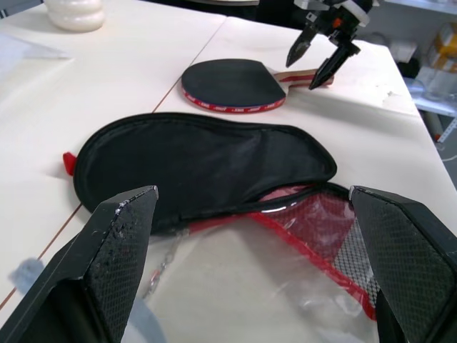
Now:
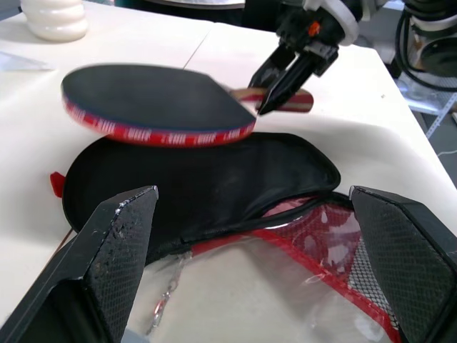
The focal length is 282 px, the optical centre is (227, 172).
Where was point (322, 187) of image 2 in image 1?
[318, 177]
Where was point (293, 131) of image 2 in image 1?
[295, 123]
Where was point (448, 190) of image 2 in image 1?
[447, 188]
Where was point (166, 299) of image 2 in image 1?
[162, 269]
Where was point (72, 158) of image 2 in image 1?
[84, 139]
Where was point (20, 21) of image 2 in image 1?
[41, 12]
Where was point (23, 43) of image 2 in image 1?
[44, 32]
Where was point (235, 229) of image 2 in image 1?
[231, 210]
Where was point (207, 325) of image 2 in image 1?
[198, 295]
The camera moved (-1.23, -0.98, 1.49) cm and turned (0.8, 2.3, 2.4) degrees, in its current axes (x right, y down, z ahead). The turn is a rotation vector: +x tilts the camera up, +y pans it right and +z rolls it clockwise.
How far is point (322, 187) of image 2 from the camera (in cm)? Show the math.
In image 1: (318, 177)
Lens distortion: small
Without the rotation = (318, 177) rotated by (-0.8, -2.3, -2.4) degrees = (306, 177)
Shift in x = 306 - 322 = -16 px
Pixels from centre = 306 - 227 = 79 px
Depth = (focal length × move right - pixels from centre × move ahead) / shift = (282 × (-1.23) - 79 × 1.49) / (-16) = (-346.86 - 117.71) / (-16) = -464.57 / (-16) = 29.0 cm
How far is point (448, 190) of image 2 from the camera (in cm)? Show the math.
In image 1: (447, 188)
Lens distortion: too large to triangulate
Depth ≈ 33.2 cm
